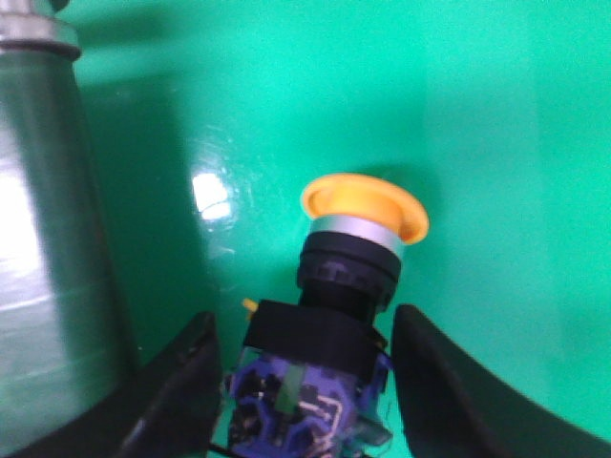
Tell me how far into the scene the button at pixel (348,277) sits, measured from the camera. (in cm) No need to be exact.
Approximately 12 centimeters
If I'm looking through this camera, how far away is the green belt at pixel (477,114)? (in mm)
Approximately 172 millimeters
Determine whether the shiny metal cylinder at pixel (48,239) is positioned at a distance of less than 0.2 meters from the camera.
Yes
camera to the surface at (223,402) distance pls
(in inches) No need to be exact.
Approximately 3 inches
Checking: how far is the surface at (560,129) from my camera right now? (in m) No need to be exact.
Approximately 0.17 meters
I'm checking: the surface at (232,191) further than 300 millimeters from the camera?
No
